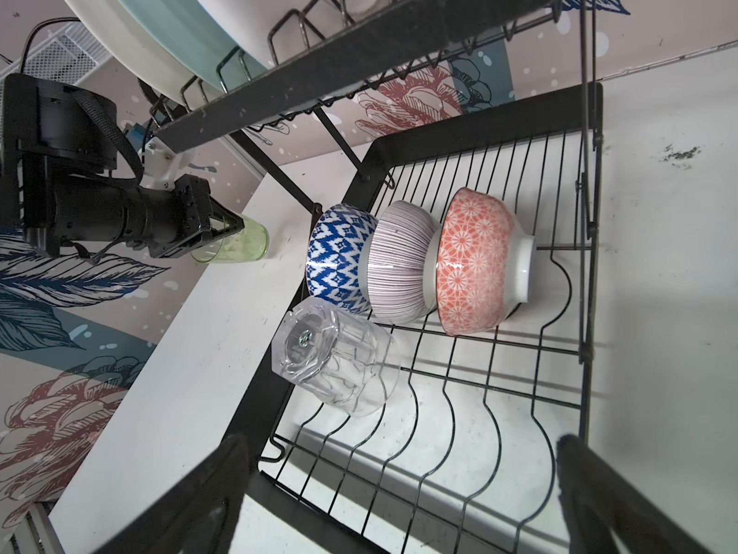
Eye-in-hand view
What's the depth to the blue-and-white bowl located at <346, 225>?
About 29.7 centimeters

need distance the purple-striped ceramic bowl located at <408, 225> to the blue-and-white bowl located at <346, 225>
About 6.8 centimeters

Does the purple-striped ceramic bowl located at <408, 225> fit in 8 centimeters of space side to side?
Yes

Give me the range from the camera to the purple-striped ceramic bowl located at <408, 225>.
About 26.1 centimeters

